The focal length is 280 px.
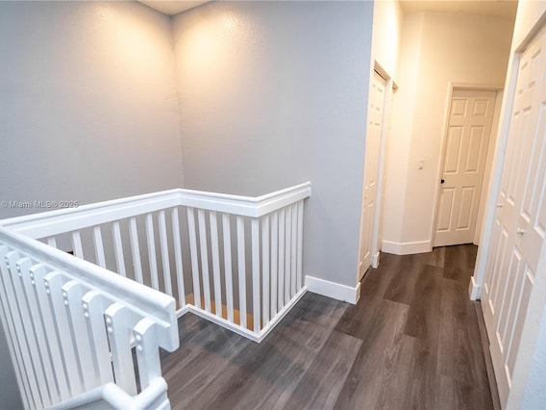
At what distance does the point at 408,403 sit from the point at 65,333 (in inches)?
67.6

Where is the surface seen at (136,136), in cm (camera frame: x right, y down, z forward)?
(-136, -68, 268)

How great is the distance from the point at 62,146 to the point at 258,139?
162 cm

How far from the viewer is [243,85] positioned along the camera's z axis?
2598 mm

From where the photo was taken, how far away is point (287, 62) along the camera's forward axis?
236 cm

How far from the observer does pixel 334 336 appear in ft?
6.69

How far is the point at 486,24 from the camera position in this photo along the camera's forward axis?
3.14 metres

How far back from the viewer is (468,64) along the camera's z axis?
3218mm

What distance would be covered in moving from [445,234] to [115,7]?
4.46 m

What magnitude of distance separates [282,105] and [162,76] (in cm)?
140

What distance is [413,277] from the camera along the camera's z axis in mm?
2922

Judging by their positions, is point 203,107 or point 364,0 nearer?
point 364,0

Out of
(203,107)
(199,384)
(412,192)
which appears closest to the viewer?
(199,384)

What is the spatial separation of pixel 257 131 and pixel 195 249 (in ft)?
4.08

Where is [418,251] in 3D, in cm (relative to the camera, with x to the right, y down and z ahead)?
(183, 59, 356)

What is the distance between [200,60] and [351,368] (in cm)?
298

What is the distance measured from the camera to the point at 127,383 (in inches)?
33.2

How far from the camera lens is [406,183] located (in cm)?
340

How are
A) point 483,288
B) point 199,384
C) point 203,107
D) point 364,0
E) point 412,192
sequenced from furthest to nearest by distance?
point 412,192 → point 203,107 → point 483,288 → point 364,0 → point 199,384

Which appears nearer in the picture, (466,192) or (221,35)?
(221,35)

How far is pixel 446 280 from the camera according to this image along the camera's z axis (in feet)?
9.42

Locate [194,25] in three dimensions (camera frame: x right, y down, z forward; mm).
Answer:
(-793, -1806, 2748)

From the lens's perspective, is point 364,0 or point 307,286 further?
point 307,286
